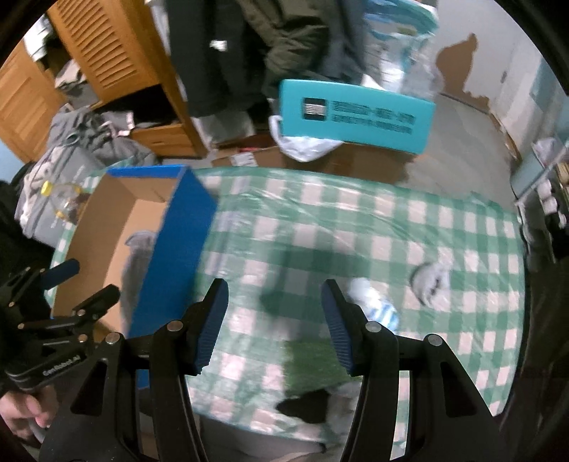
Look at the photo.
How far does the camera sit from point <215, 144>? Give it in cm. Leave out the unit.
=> 76
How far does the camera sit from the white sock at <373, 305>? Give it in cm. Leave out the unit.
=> 24
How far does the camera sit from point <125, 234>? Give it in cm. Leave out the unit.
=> 38
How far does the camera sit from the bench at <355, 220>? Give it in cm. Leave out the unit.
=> 32
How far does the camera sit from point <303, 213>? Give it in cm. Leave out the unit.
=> 33
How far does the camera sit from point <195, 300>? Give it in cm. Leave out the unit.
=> 30
